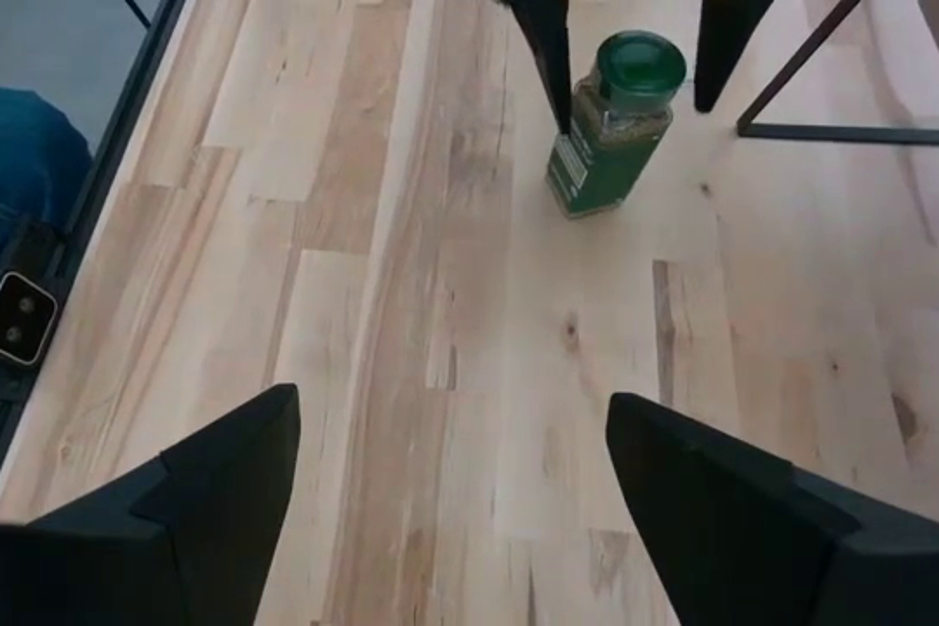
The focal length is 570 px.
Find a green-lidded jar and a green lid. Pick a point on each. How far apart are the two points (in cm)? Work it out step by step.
Green-lidded jar: pixel (623, 94), depth ≈ 27.7 cm
Green lid: pixel (639, 59), depth ≈ 27.9 cm
Gap across the image ≈ 2.0 cm
Depth gap = 27.9 - 27.7 = 0.2 cm
Straight-line distance = √(gap across the image² + depth gap²) = √(2.0² + 0.2²) = 2.0 cm
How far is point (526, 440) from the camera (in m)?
0.313
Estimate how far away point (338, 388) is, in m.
0.326
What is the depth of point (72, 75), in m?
1.419
